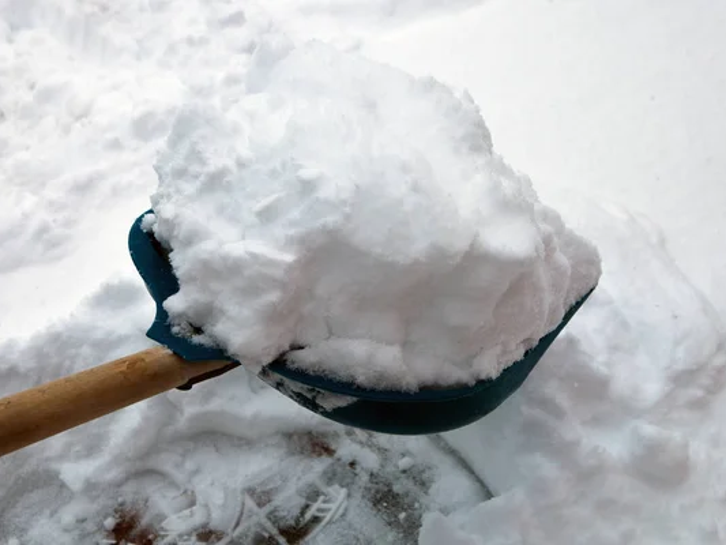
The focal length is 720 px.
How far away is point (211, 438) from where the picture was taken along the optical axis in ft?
3.26

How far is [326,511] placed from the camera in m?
0.95

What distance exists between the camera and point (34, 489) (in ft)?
3.10

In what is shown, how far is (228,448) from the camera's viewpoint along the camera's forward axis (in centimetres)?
99

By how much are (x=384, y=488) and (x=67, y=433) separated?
431 millimetres

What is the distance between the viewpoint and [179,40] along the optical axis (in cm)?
140

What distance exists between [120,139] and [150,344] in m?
0.45

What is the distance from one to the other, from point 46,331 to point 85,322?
0.05m

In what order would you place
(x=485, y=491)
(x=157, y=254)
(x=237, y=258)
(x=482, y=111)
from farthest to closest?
(x=482, y=111), (x=485, y=491), (x=157, y=254), (x=237, y=258)

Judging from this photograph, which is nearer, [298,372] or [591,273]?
[298,372]

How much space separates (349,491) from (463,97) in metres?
0.54

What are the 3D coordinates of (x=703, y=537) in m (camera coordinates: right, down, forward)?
(0.41, 0.32, 0.86)

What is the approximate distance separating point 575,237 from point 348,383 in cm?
31

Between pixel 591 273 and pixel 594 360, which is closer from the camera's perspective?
pixel 591 273

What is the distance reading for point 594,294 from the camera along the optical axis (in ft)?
3.37

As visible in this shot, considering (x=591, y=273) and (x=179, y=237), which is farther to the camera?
(x=591, y=273)

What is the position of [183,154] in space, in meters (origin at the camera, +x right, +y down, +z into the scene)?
(-0.18, -0.12, 0.71)

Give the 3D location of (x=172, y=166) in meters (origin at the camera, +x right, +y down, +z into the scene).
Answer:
(-0.19, -0.10, 0.71)

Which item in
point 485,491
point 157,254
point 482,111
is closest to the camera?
point 157,254

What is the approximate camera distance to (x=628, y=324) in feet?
3.31

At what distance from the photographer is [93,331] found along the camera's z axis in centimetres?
98

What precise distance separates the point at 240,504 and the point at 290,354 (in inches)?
14.8

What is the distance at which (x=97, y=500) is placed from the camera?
94 centimetres
